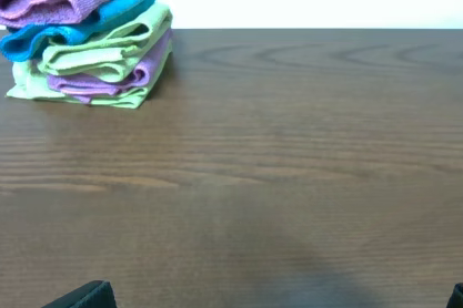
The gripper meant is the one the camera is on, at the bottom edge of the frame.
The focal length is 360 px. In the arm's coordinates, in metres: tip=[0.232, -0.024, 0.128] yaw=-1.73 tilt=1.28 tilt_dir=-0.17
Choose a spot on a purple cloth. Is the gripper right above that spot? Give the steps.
Purple cloth: pixel (81, 85)
Where the gripper would land: below the picture
Offset right in the picture: about -0.206 m
Offset up in the picture: about 0.294 m
Picture right, in the arm's axes = (cos(yaw), sin(yaw)) = (cos(-1.73), sin(-1.73)) = (-0.159, -0.987)
Picture up, in the arm's axes = (-sin(yaw), cos(yaw)) = (0.987, -0.159)
Move = offset right * picture right + offset up * picture up = -0.206 * (-0.159, -0.987) + 0.294 * (0.987, -0.159) = (0.323, 0.157) m
New position = tip + move = (0.232, -0.024) + (0.323, 0.157) = (0.555, 0.133) m
Distance to move = sqrt(0.323^2 + 0.157^2) = 0.359 m
Lined up (within 0.02 m)? 0.359 >= 0.02, so no
